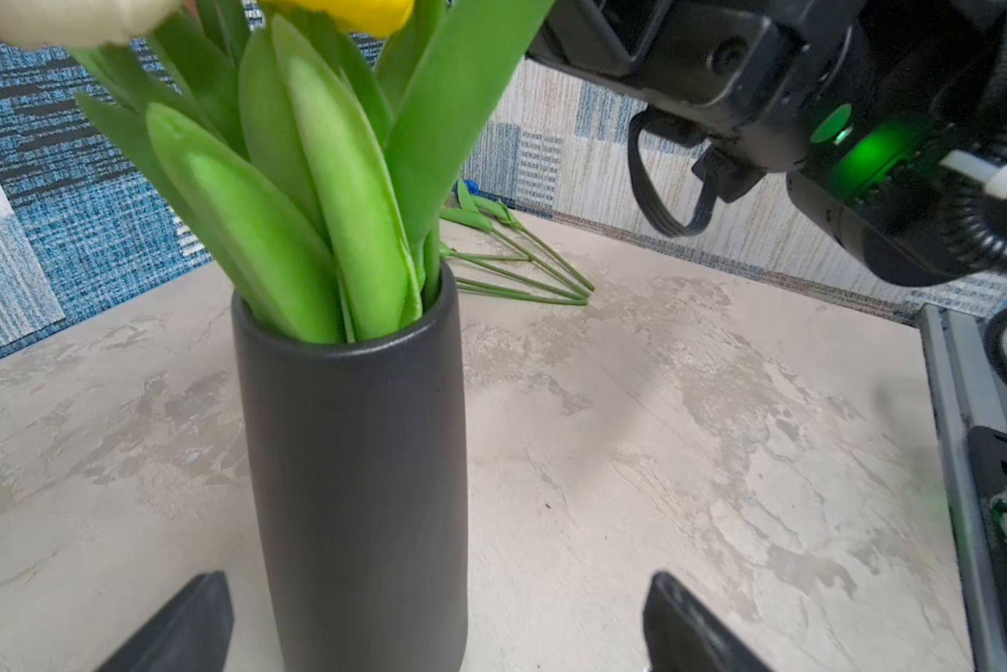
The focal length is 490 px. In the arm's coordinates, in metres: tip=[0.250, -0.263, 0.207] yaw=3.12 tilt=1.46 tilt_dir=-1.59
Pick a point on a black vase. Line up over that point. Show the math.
Black vase: pixel (355, 413)
Where the gripper would land: below the image
Offset right in the image ~ -0.020 m
Offset up in the image ~ 0.047 m
Image right, in the arm's axes = (cos(yaw), sin(yaw)) = (cos(3.12), sin(3.12)) = (-1.000, 0.022)
Image up, in the arm's axes = (-sin(yaw), cos(yaw)) = (-0.022, -1.000)
Move = offset right * image right + offset up * image up = -0.020 * (-1.000, 0.022) + 0.047 * (-0.022, -1.000) = (0.019, -0.047) m
Goal = tip + move = (0.250, -0.263) + (0.019, -0.047) = (0.269, -0.310) m
Distance to move = sqrt(0.019**2 + (-0.047)**2) = 0.051 m
Lined up to begin with (within 0.02 m)? 0.051 >= 0.02, so no
